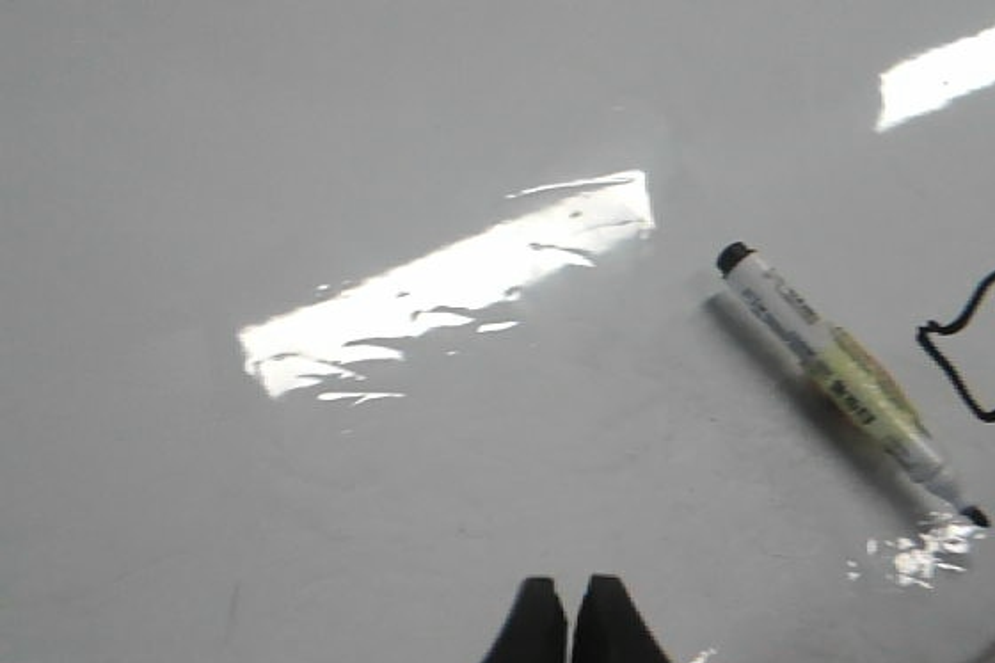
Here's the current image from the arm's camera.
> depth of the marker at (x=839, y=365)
Estimated at 30.4 cm.
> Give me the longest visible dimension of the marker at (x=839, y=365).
That's around 11.5 cm.
